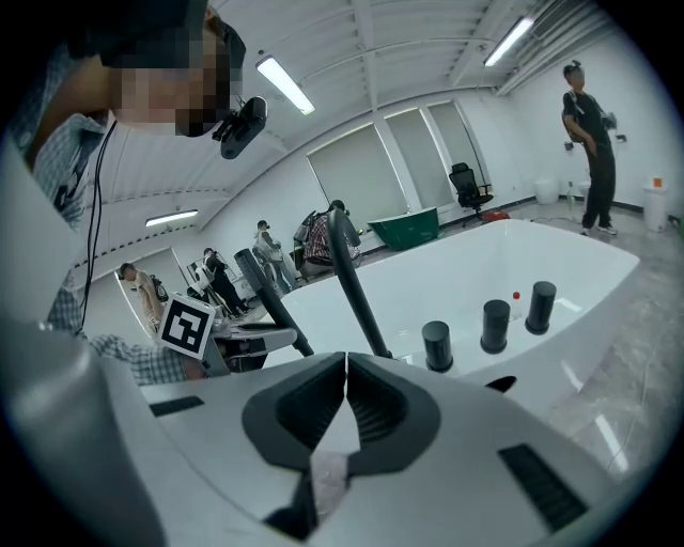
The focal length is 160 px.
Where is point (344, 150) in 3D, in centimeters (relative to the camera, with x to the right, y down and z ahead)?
(-0.9, -250.7, 285.4)

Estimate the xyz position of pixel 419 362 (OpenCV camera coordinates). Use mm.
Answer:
(129, 159, 243)

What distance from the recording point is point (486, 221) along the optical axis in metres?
1.263

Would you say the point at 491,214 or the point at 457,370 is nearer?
the point at 457,370

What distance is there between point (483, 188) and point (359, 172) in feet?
8.180

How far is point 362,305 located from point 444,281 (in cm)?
75.2

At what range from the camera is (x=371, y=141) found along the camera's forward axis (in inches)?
106.97

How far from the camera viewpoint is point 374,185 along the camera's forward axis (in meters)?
3.060

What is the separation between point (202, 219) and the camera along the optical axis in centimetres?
351.6

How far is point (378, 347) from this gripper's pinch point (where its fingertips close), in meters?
0.143

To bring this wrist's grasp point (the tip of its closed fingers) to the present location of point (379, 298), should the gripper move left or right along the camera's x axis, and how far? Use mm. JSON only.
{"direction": "right", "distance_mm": 208}

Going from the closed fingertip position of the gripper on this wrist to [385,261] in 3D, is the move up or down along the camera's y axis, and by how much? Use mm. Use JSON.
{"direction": "up", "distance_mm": 111}

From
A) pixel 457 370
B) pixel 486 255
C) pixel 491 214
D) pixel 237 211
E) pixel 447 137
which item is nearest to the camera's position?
pixel 457 370

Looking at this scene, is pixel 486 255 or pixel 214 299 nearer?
pixel 486 255

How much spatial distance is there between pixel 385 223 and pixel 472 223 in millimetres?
1676

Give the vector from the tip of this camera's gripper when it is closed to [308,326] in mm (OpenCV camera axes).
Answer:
(-201, 258, 766)

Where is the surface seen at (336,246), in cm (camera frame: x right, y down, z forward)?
(-1.1, -3.1, 19.6)

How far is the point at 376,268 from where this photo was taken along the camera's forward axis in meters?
0.874

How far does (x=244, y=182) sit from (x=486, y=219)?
14.357ft

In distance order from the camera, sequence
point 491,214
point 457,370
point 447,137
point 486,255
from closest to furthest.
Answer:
point 457,370 → point 486,255 → point 491,214 → point 447,137

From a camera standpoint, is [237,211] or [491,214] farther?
[237,211]

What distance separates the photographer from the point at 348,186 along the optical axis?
3149mm

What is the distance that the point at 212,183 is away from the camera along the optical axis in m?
2.492

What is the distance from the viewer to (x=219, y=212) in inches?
140.32

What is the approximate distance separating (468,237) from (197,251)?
551.2 centimetres

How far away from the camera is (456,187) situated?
2429 mm

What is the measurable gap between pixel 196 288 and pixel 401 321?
3.587m
